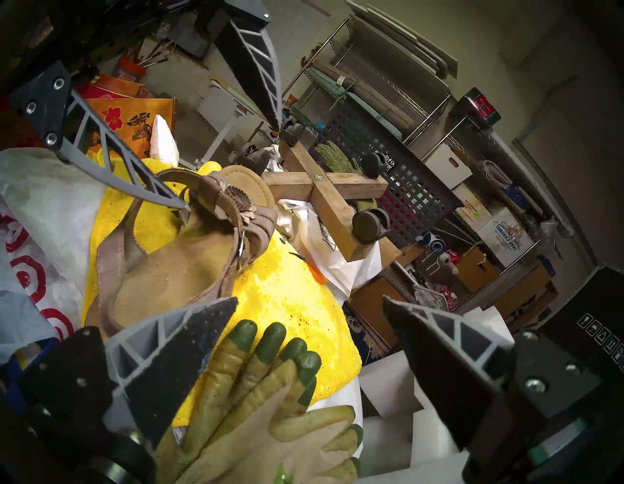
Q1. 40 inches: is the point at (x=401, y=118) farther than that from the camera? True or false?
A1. True

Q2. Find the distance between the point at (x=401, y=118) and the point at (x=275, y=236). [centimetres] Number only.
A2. 211.2

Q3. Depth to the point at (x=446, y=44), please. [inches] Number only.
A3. 74.9

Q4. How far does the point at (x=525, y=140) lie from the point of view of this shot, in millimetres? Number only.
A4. 1787

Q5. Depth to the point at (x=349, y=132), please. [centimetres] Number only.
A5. 73.7

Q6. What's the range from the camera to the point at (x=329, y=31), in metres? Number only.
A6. 2.355

